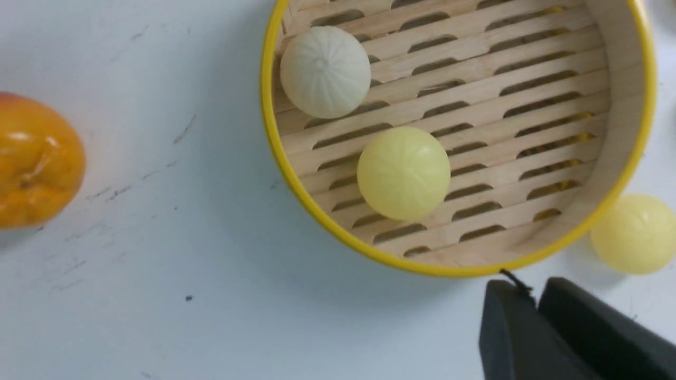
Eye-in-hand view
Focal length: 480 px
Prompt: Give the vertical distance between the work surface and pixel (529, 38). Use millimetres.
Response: It's 26 millimetres up.

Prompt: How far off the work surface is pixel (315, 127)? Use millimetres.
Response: Its height is 27 millimetres.

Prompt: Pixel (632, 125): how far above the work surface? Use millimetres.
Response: Its height is 54 millimetres.

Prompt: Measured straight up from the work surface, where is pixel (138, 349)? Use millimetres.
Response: Its height is 0 millimetres.

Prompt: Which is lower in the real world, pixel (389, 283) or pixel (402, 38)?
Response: It's pixel (389, 283).

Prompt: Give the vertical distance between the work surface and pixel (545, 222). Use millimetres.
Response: It's 27 millimetres up.

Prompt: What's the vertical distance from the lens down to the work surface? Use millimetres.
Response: The camera is at 327 millimetres.

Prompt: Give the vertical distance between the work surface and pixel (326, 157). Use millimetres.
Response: It's 26 millimetres up.

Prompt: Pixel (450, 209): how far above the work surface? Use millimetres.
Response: Its height is 25 millimetres.

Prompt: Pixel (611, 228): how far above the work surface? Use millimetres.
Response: It's 26 millimetres up.

